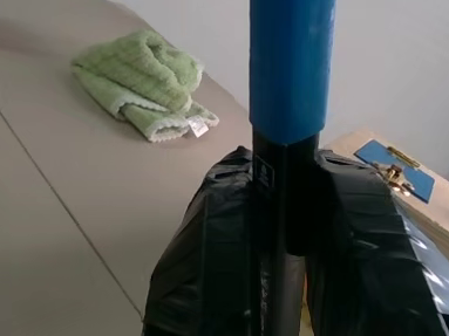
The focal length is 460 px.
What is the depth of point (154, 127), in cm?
43.2
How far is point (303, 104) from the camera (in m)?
0.075
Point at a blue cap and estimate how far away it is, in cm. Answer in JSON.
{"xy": [293, 27], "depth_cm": 7.0}
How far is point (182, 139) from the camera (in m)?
0.490
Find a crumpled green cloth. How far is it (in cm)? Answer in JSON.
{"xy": [145, 86], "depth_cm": 46.3}
